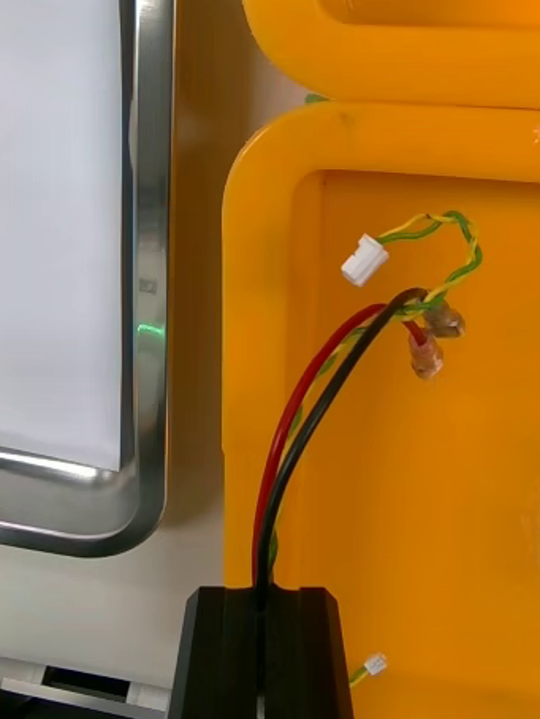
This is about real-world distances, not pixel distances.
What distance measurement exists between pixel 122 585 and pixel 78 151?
0.198 meters

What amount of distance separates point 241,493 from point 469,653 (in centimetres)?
16.2

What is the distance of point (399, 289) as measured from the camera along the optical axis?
0.703 feet

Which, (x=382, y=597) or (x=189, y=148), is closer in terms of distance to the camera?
(x=189, y=148)

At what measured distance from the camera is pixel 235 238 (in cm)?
14.8

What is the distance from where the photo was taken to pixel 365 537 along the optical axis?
0.261 metres

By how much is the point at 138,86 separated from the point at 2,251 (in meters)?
0.093

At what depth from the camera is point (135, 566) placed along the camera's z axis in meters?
0.293

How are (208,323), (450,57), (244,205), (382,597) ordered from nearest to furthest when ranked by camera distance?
1. (450,57)
2. (244,205)
3. (208,323)
4. (382,597)

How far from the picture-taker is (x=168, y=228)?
0.188 m

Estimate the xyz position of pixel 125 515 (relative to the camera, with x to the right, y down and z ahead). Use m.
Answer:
(-0.055, 0.058, 0.242)

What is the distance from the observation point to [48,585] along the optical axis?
307 mm

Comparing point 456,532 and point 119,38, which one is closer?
point 119,38

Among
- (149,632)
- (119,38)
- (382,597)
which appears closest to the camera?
(119,38)

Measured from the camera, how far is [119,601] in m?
0.305

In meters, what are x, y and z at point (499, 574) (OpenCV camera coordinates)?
(0.092, 0.086, 0.259)

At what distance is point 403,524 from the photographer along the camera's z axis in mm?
256

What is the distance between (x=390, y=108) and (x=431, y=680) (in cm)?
25.6

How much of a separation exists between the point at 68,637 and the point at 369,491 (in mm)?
178

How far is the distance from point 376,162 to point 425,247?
0.253 ft

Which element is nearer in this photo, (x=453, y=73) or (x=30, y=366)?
(x=453, y=73)

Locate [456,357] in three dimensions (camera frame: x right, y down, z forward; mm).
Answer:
(66, -1, 222)

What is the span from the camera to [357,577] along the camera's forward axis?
0.886 ft
